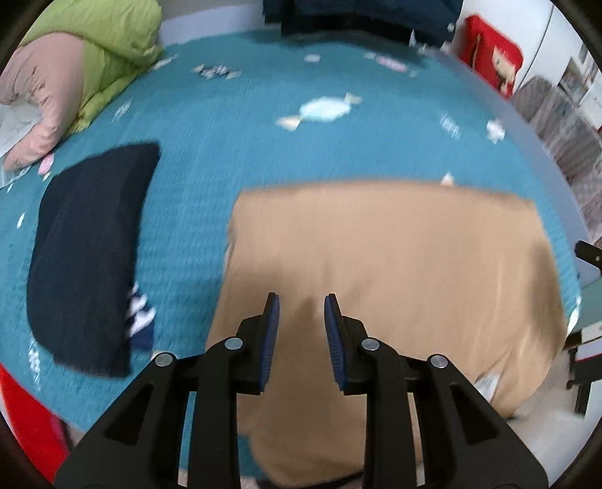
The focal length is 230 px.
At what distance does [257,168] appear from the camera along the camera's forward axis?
0.924ft

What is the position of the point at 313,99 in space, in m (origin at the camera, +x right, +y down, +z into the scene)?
(0.022, -0.262, 0.365)

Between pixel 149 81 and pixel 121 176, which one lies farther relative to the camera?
pixel 149 81

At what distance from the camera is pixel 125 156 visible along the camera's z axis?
0.766 feet

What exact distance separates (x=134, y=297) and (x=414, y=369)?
0.844 feet

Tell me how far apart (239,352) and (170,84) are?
62.7 cm

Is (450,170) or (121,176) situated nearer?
(121,176)

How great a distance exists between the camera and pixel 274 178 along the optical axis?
275 mm

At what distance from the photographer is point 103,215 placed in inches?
7.39

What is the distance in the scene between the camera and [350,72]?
0.44m

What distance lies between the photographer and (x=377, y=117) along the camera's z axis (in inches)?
13.94

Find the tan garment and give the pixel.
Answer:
(395, 271)

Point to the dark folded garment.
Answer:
(90, 256)

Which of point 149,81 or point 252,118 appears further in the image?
point 149,81

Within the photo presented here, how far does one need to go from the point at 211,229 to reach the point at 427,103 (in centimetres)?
53.0

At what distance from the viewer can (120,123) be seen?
1.102 feet

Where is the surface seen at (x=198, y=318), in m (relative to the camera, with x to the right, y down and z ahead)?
(-0.099, 0.072, 0.198)

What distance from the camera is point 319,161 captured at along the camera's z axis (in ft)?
0.96

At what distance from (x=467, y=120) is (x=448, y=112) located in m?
0.06

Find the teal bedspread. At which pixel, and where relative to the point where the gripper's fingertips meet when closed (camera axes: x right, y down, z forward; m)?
(233, 151), offset (-0.093, -0.162, 0.164)
